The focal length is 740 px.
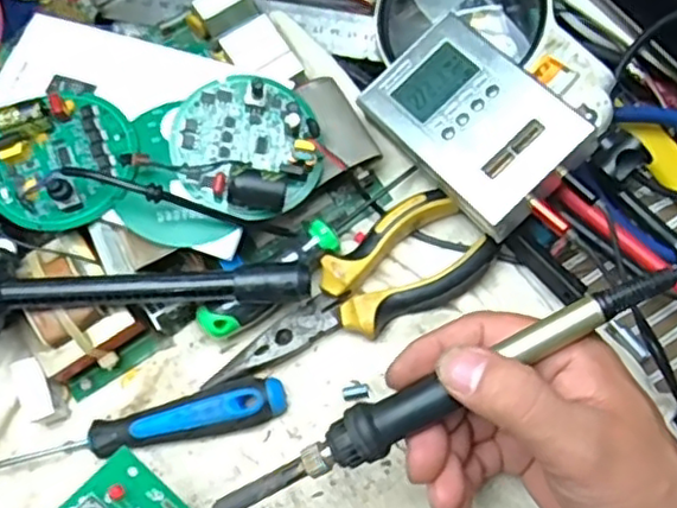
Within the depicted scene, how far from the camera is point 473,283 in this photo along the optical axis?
368 mm

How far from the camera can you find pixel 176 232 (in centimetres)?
36.1

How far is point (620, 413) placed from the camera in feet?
0.86

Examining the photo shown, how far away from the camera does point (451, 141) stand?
355 mm

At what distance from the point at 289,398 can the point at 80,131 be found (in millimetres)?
164

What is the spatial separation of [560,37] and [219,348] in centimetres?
23.7

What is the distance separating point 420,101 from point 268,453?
0.19 m

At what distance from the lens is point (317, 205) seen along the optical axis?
1.305 feet

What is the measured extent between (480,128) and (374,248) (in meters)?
0.08

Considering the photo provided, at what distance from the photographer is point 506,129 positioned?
1.141 feet

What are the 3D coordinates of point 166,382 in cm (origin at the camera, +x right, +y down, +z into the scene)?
(-8.5, 6.4, 37.5)

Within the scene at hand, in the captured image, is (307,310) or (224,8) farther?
(224,8)

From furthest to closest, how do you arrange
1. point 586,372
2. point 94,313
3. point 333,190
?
point 333,190, point 94,313, point 586,372

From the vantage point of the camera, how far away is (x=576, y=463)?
0.25m

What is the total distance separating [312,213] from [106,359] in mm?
126

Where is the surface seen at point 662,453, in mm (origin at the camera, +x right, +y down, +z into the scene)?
(121, 75, 263)

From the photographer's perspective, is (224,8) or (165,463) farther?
(224,8)

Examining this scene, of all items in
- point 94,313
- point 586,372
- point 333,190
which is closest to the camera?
point 586,372

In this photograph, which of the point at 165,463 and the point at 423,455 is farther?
the point at 165,463

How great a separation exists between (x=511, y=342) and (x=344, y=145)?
0.14 metres

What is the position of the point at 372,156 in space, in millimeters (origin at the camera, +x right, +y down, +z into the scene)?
(18, -50, 377)

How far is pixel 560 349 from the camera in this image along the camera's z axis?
0.28 m

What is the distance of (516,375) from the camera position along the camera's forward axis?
0.26 m
